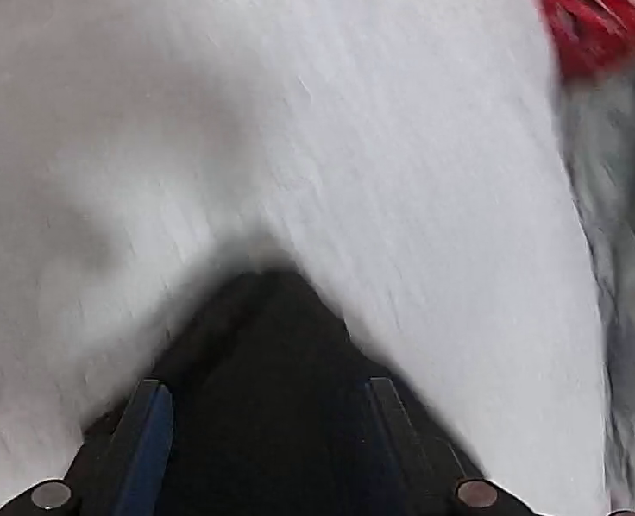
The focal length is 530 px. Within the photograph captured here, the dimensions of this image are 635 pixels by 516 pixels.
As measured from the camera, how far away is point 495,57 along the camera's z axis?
0.354 metres

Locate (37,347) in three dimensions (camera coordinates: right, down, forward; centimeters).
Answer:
(-9.2, 3.0, 15.7)

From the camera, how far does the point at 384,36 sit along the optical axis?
26.2 cm

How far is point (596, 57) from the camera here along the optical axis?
1.580 ft

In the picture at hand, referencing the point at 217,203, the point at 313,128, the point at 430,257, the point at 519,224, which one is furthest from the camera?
the point at 519,224

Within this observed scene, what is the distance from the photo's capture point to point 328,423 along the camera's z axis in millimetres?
237

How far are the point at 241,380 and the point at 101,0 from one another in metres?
0.151

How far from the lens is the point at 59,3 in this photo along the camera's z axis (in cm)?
14.7

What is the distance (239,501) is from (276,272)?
99 millimetres

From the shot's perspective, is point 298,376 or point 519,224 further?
point 519,224

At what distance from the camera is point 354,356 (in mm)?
246

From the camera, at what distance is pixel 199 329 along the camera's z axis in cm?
19.3

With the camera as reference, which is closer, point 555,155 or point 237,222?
point 237,222

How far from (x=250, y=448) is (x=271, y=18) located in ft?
0.590

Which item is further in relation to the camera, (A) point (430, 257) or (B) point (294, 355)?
(A) point (430, 257)

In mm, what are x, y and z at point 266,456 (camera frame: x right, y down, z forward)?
(-21, 84, 215)

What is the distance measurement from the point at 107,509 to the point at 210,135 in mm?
147

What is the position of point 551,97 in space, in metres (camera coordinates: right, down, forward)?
(0.216, -0.144, 0.439)

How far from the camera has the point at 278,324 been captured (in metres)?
0.214

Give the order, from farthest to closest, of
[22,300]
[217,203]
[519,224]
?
[519,224] > [217,203] > [22,300]

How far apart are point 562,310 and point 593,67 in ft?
0.860

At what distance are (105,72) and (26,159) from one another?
0.040 m

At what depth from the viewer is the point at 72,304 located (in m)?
0.162
